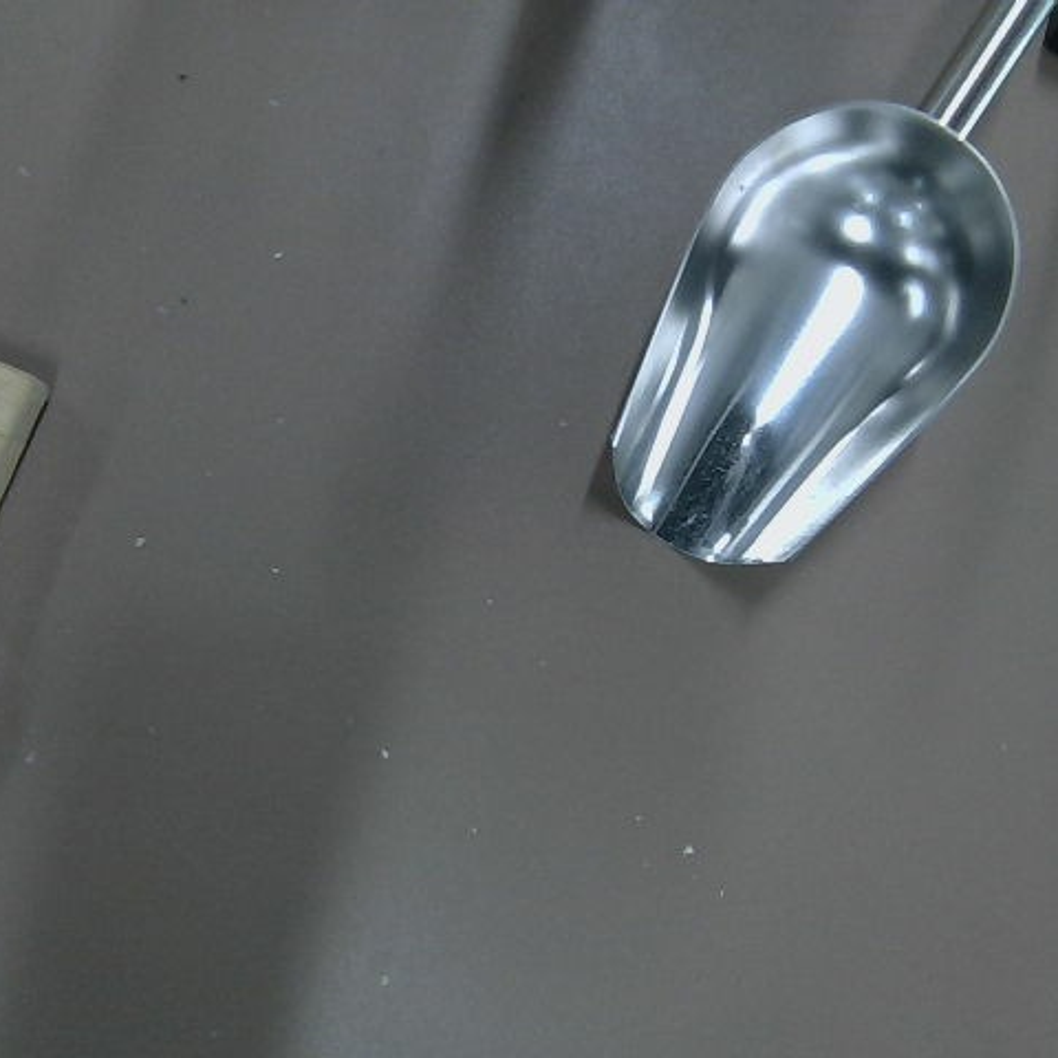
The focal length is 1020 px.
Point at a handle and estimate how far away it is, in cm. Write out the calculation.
Position in the image: (973, 78)
Opposite edges: (963, 40), (1011, 72)
Size in pixels = √((1011 - 963)² + (72 - 40)²) = 58 px
Physical size ≈ 1.8 cm
Depth = focal length × physical size / size in pixels = 1020 × 1.8 / 58 = 31.7 cm
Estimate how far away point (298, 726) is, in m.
0.324
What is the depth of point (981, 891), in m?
0.338
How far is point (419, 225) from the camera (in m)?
0.342
